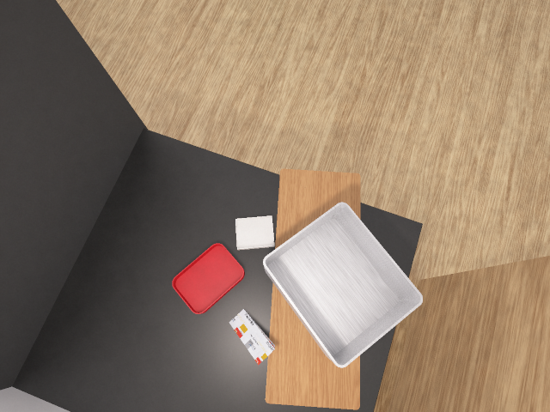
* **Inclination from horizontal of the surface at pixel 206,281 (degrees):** 0°
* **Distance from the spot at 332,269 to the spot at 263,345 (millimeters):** 272mm
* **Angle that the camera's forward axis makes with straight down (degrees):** 16°
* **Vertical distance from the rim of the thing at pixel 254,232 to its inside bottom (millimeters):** 14mm
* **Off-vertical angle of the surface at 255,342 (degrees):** 52°
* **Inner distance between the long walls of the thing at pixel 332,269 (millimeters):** 242mm
